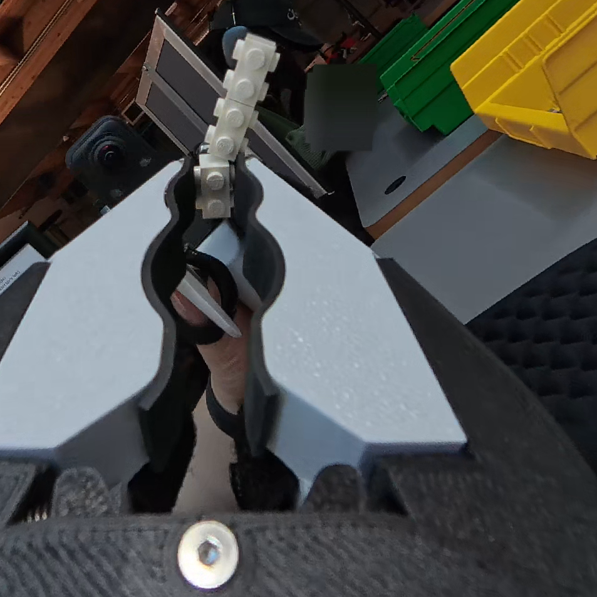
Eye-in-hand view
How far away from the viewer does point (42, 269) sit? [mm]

87 mm

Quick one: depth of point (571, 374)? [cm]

26.8 cm

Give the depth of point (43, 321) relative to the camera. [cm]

7.8 cm

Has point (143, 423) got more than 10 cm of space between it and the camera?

no

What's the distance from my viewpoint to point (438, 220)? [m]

0.544 m

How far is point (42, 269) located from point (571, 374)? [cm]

25.0 cm

